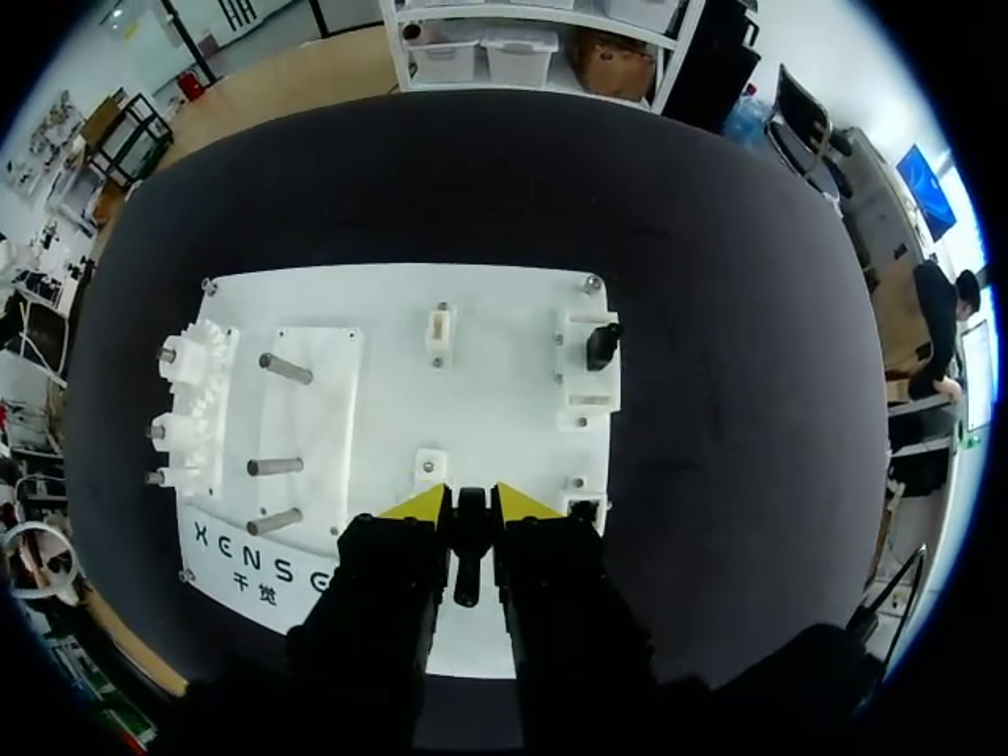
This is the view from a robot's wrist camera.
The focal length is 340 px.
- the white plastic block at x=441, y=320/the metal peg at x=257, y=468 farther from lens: The white plastic block.
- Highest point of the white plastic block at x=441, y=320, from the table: 0.022m.
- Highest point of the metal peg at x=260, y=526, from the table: 0.058m.
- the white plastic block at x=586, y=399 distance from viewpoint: 0.154m.
